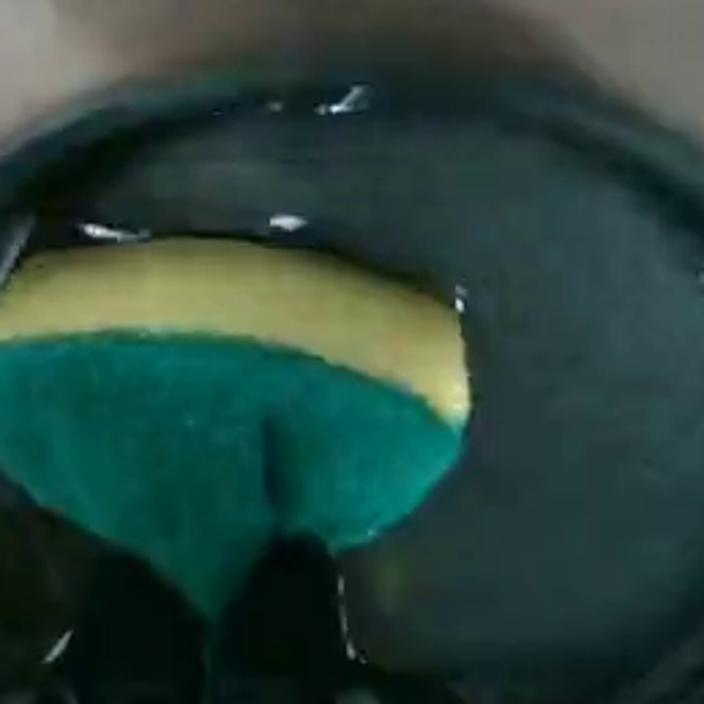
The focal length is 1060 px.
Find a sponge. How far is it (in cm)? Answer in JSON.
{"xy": [214, 413], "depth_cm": 13.7}
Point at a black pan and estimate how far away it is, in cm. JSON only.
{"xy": [637, 413], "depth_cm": 16.5}
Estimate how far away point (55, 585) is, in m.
0.19
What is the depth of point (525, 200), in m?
0.15
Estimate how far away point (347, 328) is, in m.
0.14
